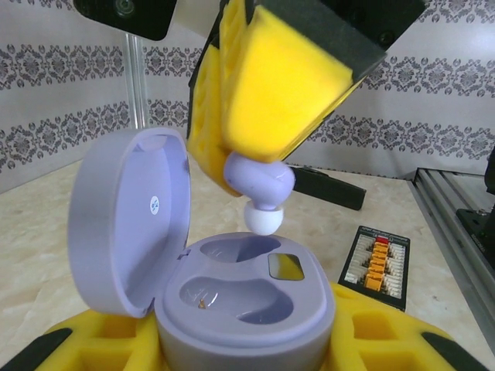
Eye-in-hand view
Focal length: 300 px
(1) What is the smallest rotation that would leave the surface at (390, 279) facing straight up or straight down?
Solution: About 1°
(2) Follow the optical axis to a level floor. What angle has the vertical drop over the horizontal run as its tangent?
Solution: About 25°
